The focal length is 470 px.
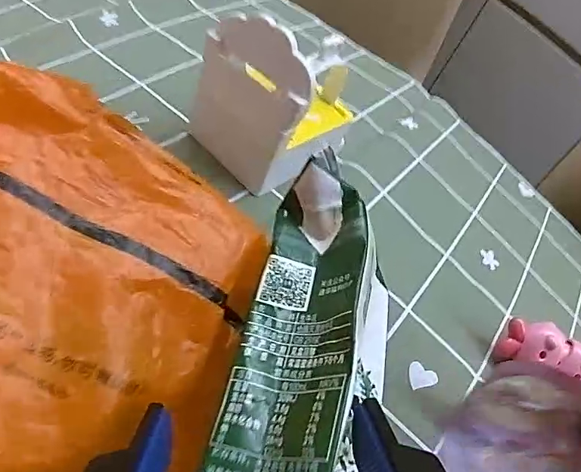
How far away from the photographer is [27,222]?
117 mm

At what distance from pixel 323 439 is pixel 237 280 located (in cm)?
5.5

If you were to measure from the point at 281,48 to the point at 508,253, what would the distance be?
186mm

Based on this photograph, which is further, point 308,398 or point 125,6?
point 125,6

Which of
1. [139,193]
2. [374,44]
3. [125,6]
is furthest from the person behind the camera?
[374,44]

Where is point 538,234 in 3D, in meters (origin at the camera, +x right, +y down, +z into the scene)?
(0.173, -0.007, 0.293)

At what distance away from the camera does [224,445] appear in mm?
108

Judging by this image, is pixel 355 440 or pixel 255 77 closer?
pixel 355 440

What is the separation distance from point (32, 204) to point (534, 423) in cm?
20.6

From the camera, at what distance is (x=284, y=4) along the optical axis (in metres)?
0.362

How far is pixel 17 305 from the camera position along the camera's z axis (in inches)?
4.27

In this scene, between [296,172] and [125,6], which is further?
[125,6]

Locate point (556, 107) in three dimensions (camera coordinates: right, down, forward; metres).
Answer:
(0.541, -0.278, 0.814)

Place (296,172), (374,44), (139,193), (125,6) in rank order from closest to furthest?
(139,193)
(296,172)
(125,6)
(374,44)

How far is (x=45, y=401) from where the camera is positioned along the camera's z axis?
0.340 feet

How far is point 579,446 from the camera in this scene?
157 mm

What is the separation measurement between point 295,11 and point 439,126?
0.508ft

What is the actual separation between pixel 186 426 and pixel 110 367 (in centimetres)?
2.8

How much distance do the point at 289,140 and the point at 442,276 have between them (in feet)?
0.350

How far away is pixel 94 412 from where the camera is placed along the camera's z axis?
0.358 feet

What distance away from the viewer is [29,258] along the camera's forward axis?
0.114 metres

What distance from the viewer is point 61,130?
0.128m

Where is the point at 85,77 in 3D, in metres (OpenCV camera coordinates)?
(-0.113, -0.094, 0.236)
